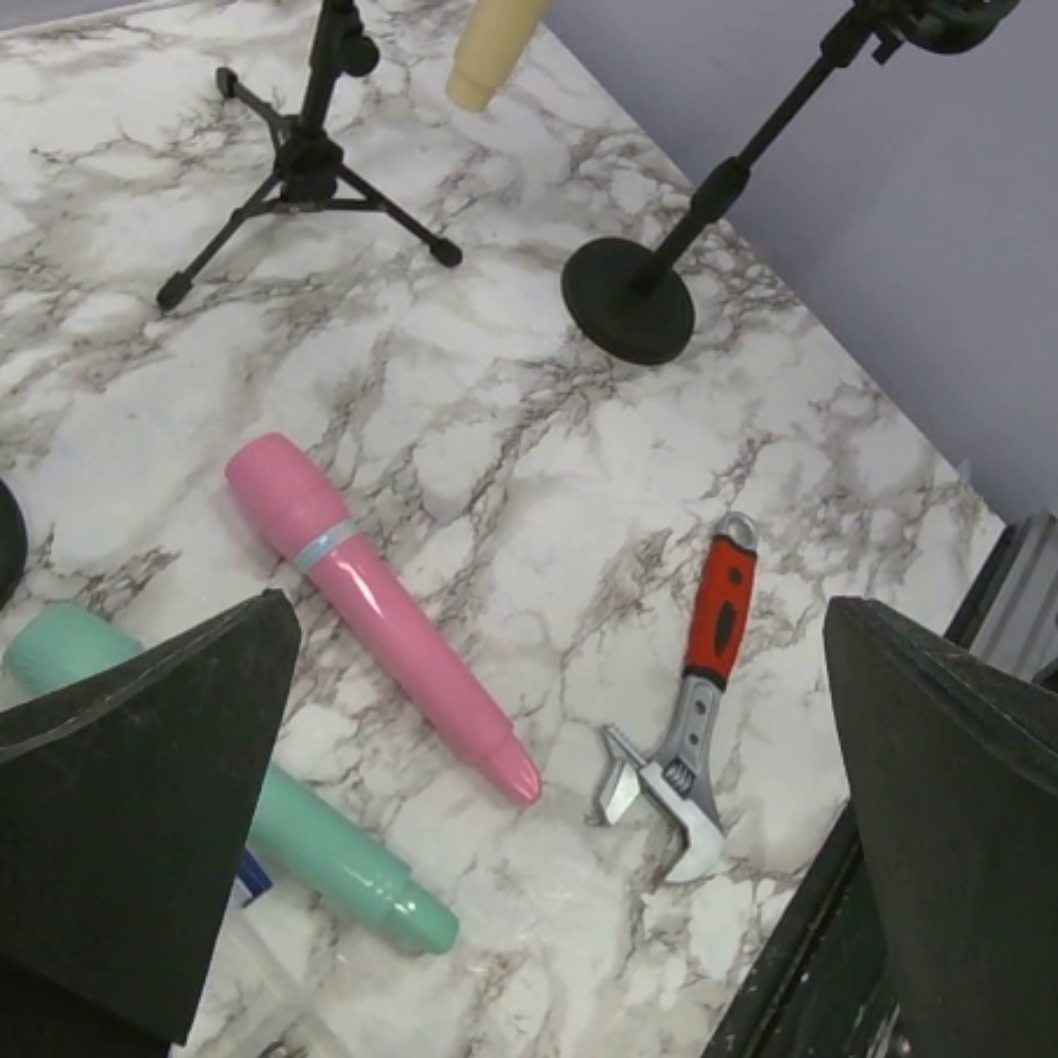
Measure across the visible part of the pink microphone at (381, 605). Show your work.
Physical size: about 23.2 cm
Edge pixels: (242, 448), (541, 786)
Size in pixels = sqrt((541 - 242)^2 + (786 - 448)^2) = 451 px
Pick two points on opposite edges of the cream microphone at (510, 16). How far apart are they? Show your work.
Physical size: about 3.1 cm
Edge pixels: (478, 0), (534, 29)
Size in pixels = sqrt((534 - 478)^2 + (29 - 0)^2) = 63 px
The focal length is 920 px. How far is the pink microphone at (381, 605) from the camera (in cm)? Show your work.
Distance = focal length * physical size / size in pixels = 920 * 23.2 / 451 = 47.3 cm
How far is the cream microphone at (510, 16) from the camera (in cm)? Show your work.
Distance = focal length * physical size / size in pixels = 920 * 3.1 / 63 = 45.3 cm
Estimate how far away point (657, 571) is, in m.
0.60
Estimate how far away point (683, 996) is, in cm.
48.7
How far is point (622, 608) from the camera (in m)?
0.58
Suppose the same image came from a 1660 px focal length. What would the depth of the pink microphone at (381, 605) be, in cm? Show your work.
Distance = focal length * physical size / size in pixels = 1660 * 23.2 / 451 = 85.4 cm
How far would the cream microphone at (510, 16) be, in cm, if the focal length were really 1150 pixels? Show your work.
Distance = focal length * physical size / size in pixels = 1150 * 3.1 / 63 = 56.6 cm
